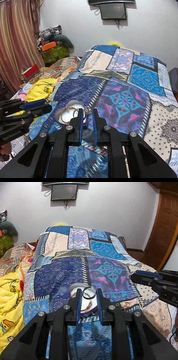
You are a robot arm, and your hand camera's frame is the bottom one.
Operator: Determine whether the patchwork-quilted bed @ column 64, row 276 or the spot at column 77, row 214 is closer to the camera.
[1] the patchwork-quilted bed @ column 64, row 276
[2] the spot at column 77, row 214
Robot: [1] the patchwork-quilted bed @ column 64, row 276
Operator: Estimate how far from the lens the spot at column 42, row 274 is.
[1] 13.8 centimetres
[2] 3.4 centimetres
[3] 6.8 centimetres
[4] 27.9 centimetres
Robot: [4] 27.9 centimetres
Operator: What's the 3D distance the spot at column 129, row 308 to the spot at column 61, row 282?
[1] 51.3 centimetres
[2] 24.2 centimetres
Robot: [2] 24.2 centimetres
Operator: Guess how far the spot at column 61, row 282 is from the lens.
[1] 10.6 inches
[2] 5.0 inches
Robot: [1] 10.6 inches
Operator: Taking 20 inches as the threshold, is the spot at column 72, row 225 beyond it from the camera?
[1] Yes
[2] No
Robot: [1] Yes
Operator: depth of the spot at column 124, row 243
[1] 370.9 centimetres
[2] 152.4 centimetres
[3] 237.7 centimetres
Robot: [2] 152.4 centimetres
